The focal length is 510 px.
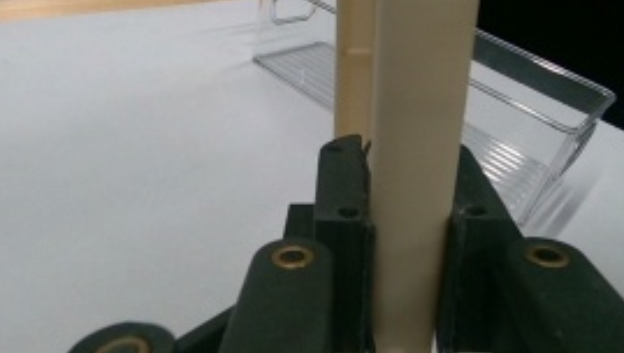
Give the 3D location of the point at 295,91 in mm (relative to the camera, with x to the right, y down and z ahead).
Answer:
(-12, -66, 392)

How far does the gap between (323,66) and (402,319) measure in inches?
13.99

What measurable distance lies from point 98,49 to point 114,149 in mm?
131

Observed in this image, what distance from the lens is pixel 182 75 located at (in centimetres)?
37.6

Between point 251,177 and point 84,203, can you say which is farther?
point 251,177

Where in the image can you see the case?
(416,103)

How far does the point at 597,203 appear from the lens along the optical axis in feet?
1.146

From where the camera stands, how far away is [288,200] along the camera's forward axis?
28.4 centimetres

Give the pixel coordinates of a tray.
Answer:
[530, 103]

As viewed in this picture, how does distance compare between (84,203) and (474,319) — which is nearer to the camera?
(474,319)

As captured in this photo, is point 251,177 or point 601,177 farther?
point 601,177

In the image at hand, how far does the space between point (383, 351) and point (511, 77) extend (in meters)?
0.324

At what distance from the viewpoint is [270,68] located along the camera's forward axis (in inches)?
16.10

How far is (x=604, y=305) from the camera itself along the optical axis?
0.060m

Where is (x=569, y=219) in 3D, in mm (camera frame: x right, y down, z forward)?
(171, 29, 326)

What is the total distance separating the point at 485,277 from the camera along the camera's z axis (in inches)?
3.05

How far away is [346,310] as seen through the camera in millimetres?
81

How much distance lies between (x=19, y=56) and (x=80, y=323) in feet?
0.761

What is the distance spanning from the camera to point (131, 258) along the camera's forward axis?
0.231m
